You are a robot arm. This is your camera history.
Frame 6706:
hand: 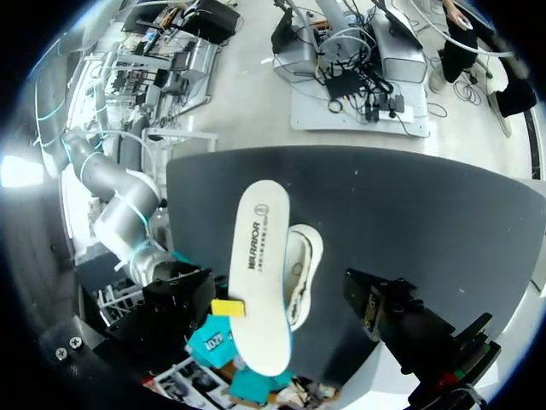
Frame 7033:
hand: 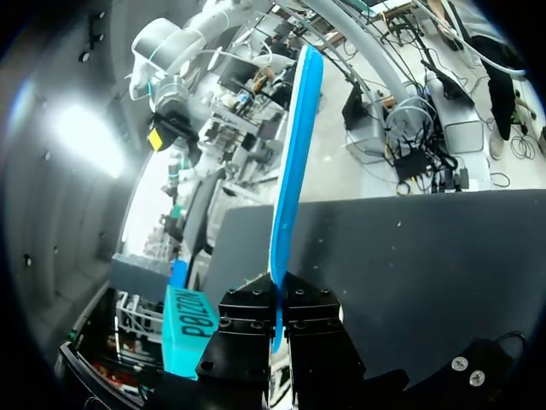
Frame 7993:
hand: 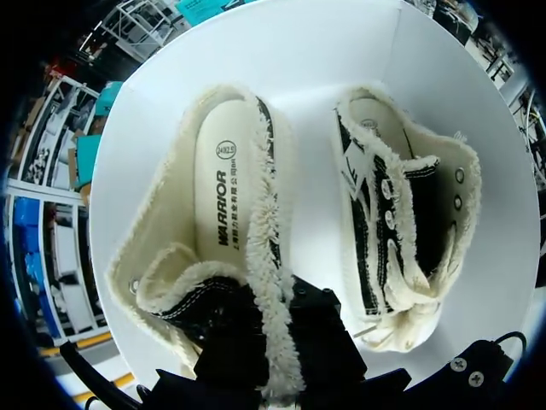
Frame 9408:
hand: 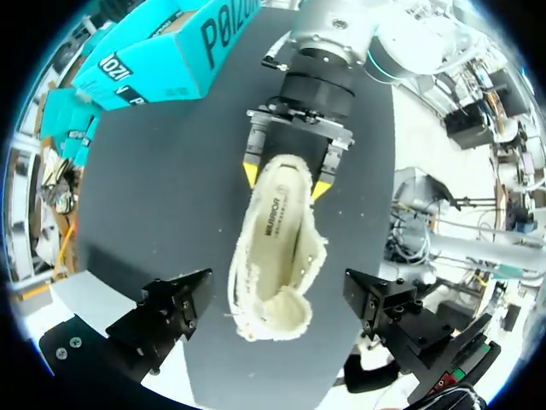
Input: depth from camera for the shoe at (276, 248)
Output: It's 240 millimetres away.
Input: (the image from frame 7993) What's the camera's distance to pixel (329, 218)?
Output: About 174 millimetres.
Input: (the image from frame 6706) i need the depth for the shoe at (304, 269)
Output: Somewhere near 274 millimetres.
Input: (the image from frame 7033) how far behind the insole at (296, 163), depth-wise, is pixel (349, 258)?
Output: 145 millimetres, approximately.
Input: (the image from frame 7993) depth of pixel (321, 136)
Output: Approximately 184 millimetres.
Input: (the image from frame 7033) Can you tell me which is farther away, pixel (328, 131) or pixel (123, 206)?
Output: Pixel (123, 206), I'd say.
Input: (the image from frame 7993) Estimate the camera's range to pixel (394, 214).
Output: Its depth is about 83 millimetres.
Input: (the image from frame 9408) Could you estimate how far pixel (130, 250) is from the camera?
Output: Pixel (130, 250) sits about 238 millimetres away.
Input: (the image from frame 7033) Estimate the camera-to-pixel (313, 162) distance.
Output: Maybe 1640 millimetres.
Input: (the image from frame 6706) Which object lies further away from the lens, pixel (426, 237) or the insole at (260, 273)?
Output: The more distant is pixel (426, 237).
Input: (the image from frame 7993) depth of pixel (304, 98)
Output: The camera is 195 millimetres from pixel (304, 98).
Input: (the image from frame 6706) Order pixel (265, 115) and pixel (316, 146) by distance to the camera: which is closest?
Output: The closer one is pixel (316, 146).
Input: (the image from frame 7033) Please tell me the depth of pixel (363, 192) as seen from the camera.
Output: It's 983 millimetres away.
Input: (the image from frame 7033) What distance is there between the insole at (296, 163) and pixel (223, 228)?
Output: approx 679 millimetres
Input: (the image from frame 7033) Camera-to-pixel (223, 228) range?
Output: Estimated at 707 millimetres.
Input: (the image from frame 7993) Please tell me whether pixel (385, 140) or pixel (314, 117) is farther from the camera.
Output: Pixel (314, 117) is farther.
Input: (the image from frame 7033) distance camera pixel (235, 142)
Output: Roughly 3589 millimetres.
